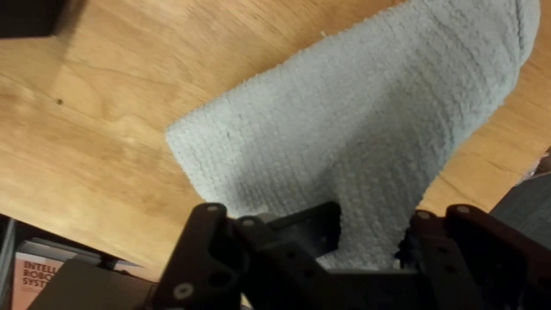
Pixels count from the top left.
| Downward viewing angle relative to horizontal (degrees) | 67 |
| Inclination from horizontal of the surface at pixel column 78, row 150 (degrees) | 0 |
